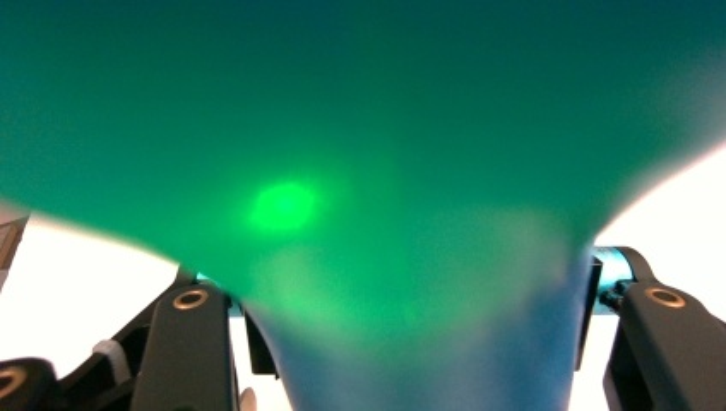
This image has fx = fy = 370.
Comparing the point at <117, 269> with the point at <721, 242>, the object at greater depth is the point at <117, 269>.
The straight-line distance between the point at <721, 242> and the point at <649, 202> is 3.2 centimeters.
The estimated depth of the point at <708, 170> from the camera is 19.4 centimeters.
Looking through the camera, the point at <59, 351> is about 17.7 centimeters away.
The 3D distance between the point at <59, 351> and the point at <663, 213> comes to 29.8 centimeters.
Comparing the point at <663, 213> with the point at <108, 276>, the object at greater depth is the point at <108, 276>.
The point at <649, 202> appears at a camera distance of 18.4 centimeters.
